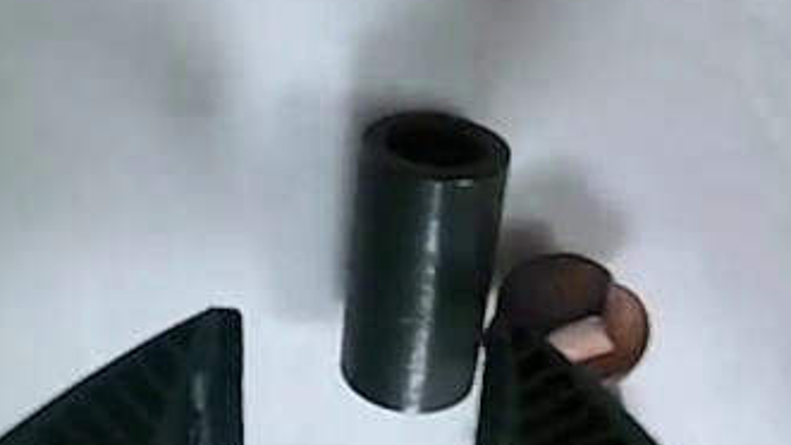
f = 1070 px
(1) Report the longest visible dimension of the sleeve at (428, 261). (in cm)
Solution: 3.5 cm
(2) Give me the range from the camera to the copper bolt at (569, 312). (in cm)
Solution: 13.2 cm
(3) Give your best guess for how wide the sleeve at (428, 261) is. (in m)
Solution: 0.017 m
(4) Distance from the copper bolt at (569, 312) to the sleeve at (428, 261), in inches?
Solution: 1.0 in
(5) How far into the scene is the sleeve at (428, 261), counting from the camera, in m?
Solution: 0.118 m
